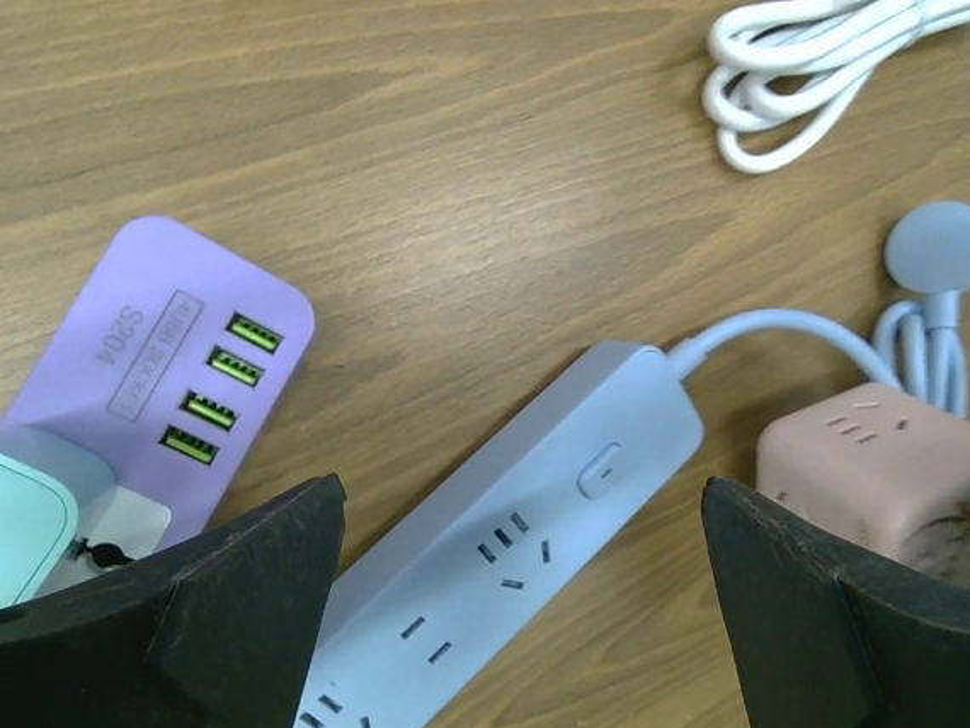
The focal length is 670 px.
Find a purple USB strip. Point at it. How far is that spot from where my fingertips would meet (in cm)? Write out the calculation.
Where the fingertips would meet: at (523, 490), depth ≈ 14.9 cm
Purple USB strip: at (155, 351), depth ≈ 15.4 cm
Ahead = object depth - fingertip depth = 15.4 - 14.9 = 0.5 cm
Right of the fingertips ≈ -8.6 cm
Down from the fingertips ≈ -3.2 cm
Distance = √(ahead² + right² + down²) = √(0.5² + (-8.6)² + (-3.2)²) = 9.2 cm
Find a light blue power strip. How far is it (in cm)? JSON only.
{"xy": [511, 579], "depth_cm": 19.5}
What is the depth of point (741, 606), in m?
0.12
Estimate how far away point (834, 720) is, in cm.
8.4
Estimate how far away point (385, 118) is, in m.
0.20
